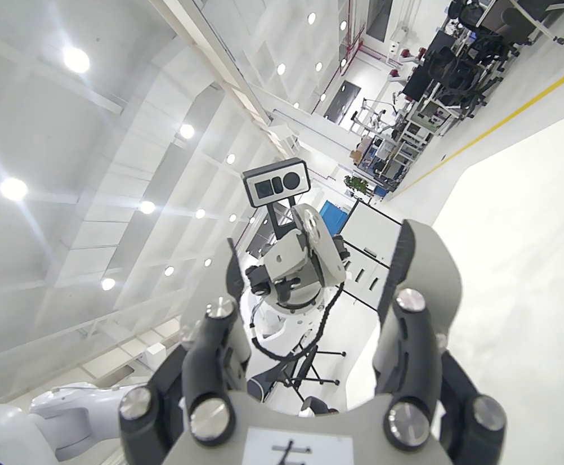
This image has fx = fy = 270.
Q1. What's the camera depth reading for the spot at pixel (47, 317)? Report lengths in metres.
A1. 3.64 metres

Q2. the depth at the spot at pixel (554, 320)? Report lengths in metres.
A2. 0.20 metres

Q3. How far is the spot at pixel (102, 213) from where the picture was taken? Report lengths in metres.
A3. 3.55 metres

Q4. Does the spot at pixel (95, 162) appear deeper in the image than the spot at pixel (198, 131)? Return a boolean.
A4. false

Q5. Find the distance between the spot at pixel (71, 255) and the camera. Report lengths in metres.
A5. 3.48 metres

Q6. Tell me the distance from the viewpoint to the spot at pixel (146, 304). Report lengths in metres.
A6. 5.26 metres

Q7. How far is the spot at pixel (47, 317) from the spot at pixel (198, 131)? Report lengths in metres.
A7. 3.53 metres

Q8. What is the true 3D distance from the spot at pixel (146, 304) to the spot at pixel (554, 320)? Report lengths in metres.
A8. 5.97 metres

